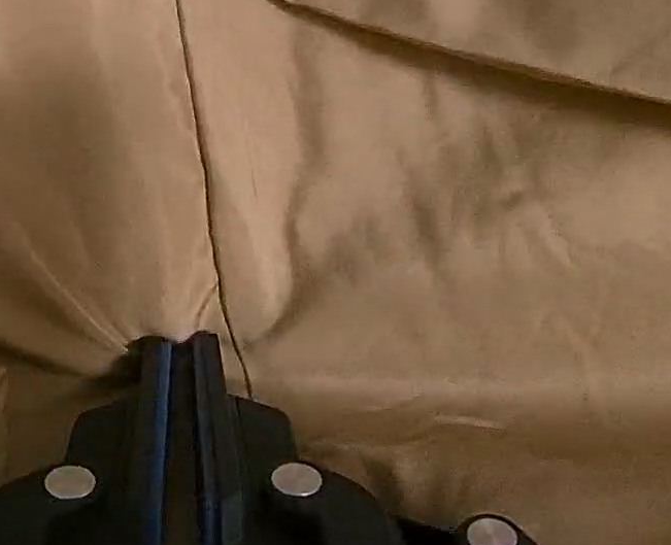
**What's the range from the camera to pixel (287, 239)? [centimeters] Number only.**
12.3

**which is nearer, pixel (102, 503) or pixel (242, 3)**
pixel (102, 503)

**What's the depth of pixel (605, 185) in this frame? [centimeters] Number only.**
15.0

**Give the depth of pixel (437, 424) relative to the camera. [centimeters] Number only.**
12.6

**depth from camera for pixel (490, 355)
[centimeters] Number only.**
12.8

